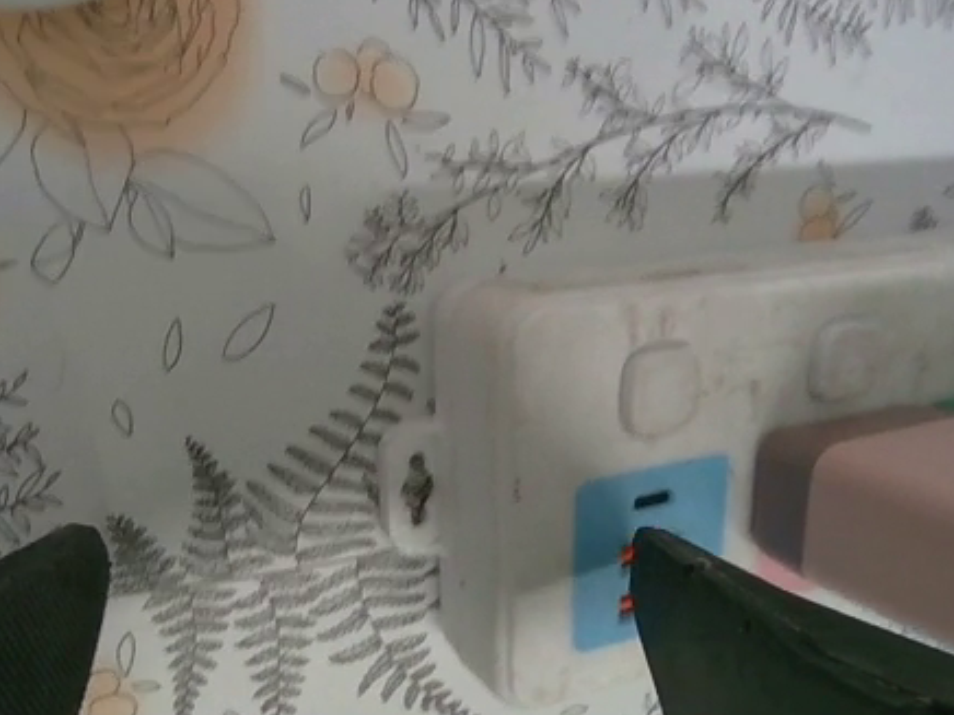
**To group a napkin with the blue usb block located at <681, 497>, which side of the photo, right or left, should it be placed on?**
Right

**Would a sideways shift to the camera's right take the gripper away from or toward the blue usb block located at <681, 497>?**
Toward

